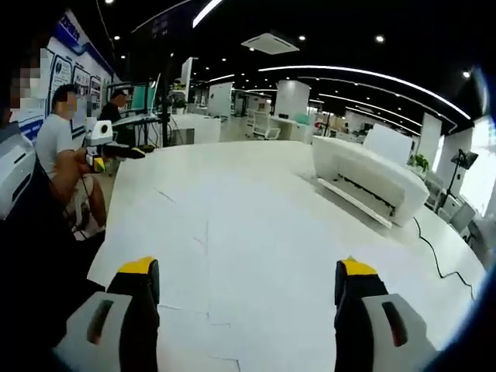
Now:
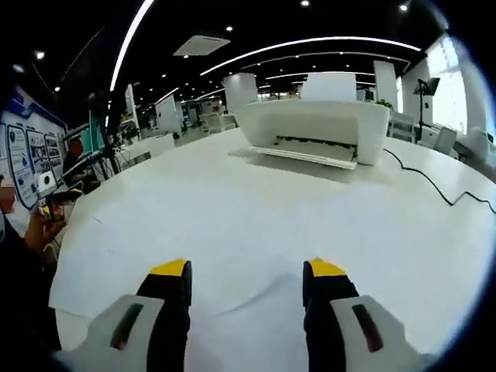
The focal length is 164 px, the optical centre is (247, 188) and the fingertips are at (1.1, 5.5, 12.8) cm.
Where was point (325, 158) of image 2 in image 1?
[371, 210]
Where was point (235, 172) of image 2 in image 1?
[299, 194]
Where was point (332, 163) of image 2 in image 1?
[375, 216]
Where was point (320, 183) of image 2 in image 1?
[365, 230]
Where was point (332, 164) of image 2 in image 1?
[375, 218]
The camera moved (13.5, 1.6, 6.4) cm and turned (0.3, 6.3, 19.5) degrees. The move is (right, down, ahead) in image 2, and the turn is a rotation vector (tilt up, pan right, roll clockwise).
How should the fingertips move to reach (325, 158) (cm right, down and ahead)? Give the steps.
In image 1: (371, 210)
Lens distortion: too large to triangulate
Depth ≈ 29.4 cm
Right of the camera ≈ 15.4 cm
Down from the camera ≈ -6.0 cm
Offset = (right, down, depth) - fingertips = (15.4, -6.0, 29.4) - (1.1, 5.5, 12.8) = (14.3, -11.5, 16.6) cm
Between the fingers? no
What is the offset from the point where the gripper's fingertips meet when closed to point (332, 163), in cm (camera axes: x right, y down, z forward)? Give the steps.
In image 1: (375, 216)
Lens distortion: too large to triangulate
Depth ≈ 28.1 cm
Right of the camera ≈ 16.3 cm
Down from the camera ≈ -4.9 cm
Offset = (right, down, depth) - fingertips = (16.3, -4.9, 28.1) - (1.1, 5.5, 12.8) = (15.2, -10.4, 15.3) cm
Between the fingers? no
